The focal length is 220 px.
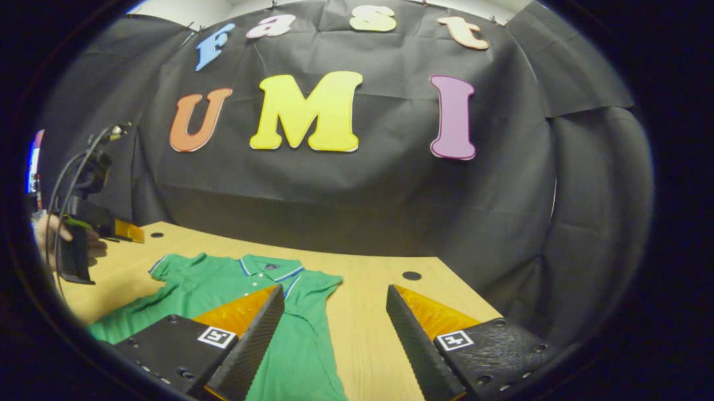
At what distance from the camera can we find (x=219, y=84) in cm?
58.1

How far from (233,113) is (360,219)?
60.9 centimetres

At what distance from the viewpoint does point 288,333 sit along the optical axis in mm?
267

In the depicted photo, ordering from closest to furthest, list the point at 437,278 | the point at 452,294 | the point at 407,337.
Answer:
the point at 407,337
the point at 452,294
the point at 437,278

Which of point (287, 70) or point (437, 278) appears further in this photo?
point (287, 70)

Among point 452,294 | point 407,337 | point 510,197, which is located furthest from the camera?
point 510,197

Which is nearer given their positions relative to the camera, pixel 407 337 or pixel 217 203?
pixel 407 337

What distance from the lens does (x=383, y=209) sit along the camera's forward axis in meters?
0.599

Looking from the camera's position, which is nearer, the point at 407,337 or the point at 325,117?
the point at 407,337

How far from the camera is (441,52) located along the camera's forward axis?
0.541 metres

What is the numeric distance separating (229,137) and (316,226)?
45.5 cm

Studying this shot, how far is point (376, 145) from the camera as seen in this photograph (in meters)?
0.568

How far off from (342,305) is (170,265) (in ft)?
1.448

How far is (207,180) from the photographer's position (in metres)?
0.589

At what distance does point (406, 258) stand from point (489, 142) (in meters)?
0.499

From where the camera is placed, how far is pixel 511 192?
54.7 cm

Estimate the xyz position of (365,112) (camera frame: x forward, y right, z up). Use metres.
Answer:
(0.568, 0.029, 0.295)

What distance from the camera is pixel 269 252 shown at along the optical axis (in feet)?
1.896

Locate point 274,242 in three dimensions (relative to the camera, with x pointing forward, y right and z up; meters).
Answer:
(0.633, -0.266, -0.157)

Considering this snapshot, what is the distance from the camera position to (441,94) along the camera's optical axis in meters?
0.532

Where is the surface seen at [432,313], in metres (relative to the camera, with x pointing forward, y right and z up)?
(0.099, 0.046, -0.074)

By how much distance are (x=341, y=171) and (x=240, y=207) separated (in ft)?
1.161

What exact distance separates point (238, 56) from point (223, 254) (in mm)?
892
